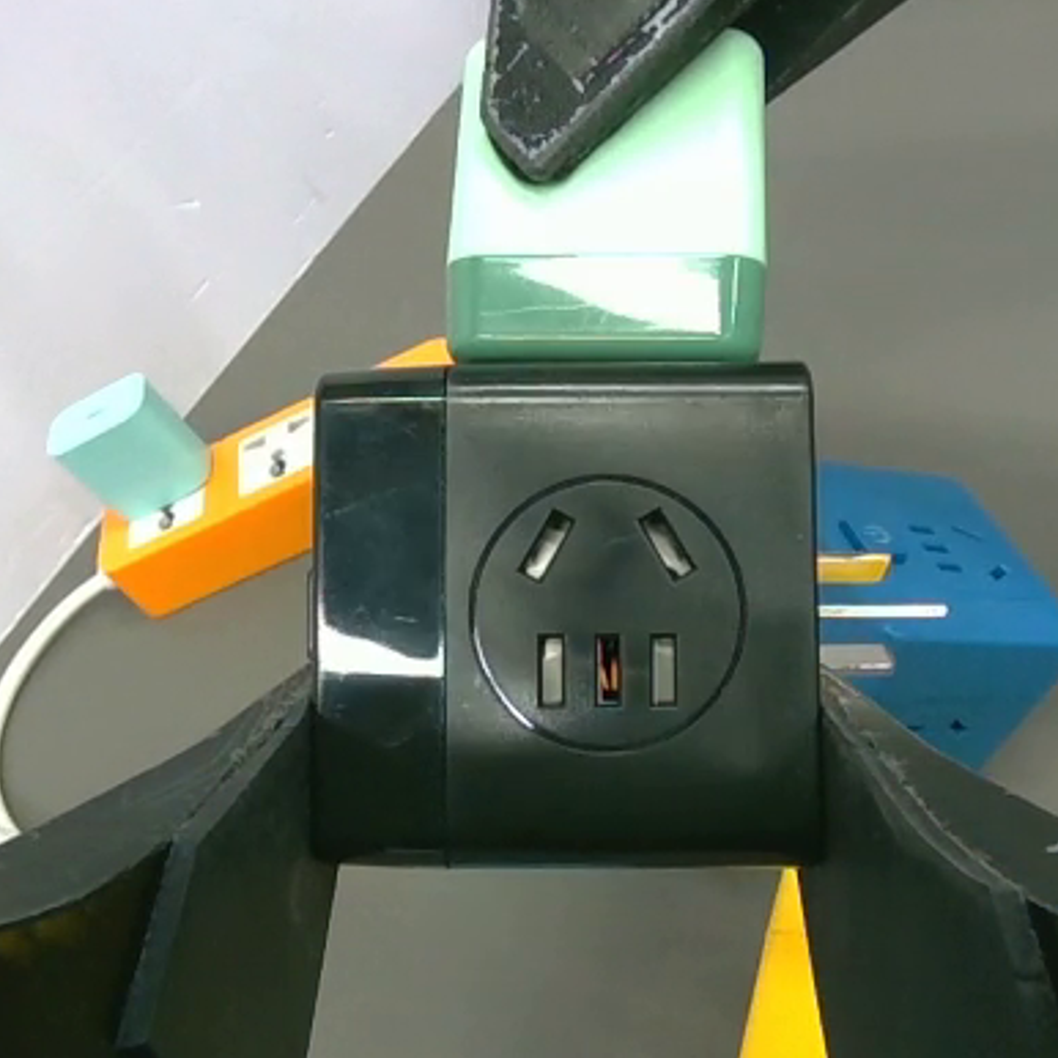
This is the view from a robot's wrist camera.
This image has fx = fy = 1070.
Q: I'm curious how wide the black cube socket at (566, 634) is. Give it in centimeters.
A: Roughly 5.7 centimeters.
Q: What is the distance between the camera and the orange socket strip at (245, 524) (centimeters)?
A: It's about 40.7 centimeters away.
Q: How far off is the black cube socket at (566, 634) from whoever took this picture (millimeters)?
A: Looks like 120 millimeters.
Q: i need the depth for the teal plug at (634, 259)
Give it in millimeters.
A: Roughly 124 millimeters from the viewpoint.
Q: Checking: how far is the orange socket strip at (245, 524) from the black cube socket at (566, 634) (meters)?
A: It comes to 0.312 meters.
